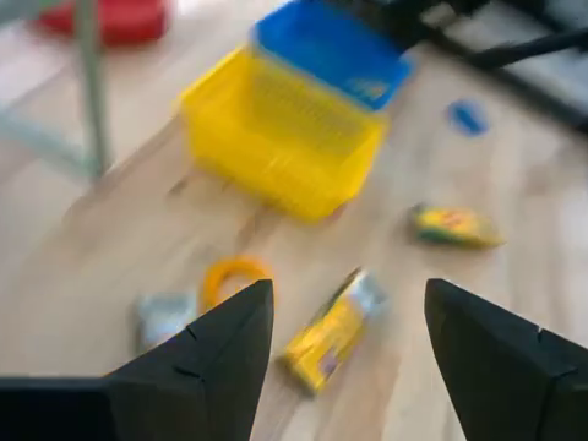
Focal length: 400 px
the depth at the small silvery packet at column 167, row 321? Tell me briefly.
Answer: 9.3 inches, roughly.
I'm wondering how far the yellow packet at column 332, row 331 is from the small silvery packet at column 167, row 321. Answer in a sentence.
Answer: The distance is about 4.1 inches.
what depth is the yellow packet at column 332, row 331 at
Tell me briefly.
Answer: Close to 10.4 inches.
How far is the point at column 162, row 26 from me, looking through this camera? Tell me briefly.
Answer: Estimated at 16.4 inches.
